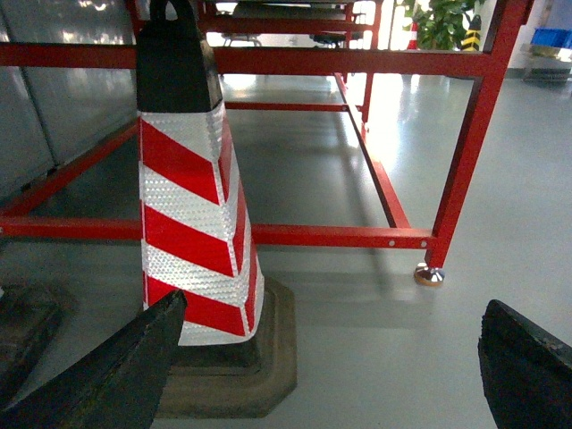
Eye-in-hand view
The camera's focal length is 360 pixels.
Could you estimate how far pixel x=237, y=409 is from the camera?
65.2 centimetres.
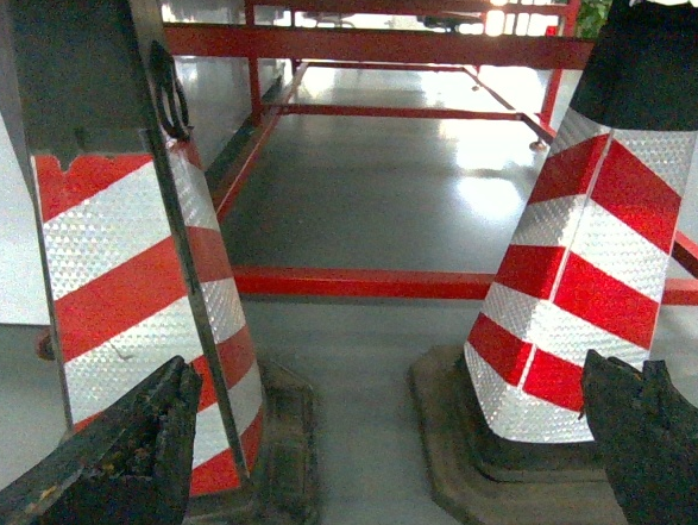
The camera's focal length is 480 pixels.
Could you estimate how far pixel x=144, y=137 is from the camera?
39.9 centimetres.
